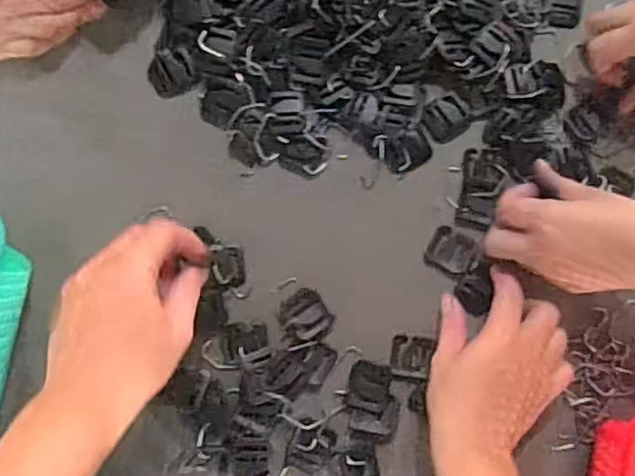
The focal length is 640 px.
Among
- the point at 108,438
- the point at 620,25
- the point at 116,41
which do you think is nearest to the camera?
the point at 108,438

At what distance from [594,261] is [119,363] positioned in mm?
301

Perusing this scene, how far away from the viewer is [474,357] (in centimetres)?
41.7

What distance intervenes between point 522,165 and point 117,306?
30.9cm

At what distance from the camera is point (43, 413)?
13.29 inches

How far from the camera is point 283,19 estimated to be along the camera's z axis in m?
0.480

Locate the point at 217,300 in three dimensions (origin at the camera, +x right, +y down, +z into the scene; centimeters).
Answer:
(-7.3, 4.5, 48.3)

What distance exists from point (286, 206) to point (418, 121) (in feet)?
0.407

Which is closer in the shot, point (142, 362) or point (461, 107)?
point (142, 362)

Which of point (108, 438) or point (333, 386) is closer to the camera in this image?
point (108, 438)

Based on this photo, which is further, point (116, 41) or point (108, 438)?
point (116, 41)

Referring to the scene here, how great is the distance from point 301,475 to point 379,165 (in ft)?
0.771

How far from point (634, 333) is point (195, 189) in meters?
0.354

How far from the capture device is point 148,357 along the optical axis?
356 millimetres

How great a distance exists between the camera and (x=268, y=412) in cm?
47.3

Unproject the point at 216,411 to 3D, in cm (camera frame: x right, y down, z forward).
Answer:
(-7.1, 12.4, 47.4)

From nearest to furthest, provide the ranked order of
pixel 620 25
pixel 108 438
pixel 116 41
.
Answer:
pixel 108 438 → pixel 620 25 → pixel 116 41

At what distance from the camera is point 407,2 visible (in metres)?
0.475

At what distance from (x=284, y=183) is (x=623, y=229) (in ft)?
0.818

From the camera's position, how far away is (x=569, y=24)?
49.9 cm

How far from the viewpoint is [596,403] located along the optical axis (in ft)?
1.558

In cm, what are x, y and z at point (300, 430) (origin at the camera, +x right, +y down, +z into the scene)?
(-1.1, 13.9, 47.5)

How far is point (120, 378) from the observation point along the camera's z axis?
0.348m
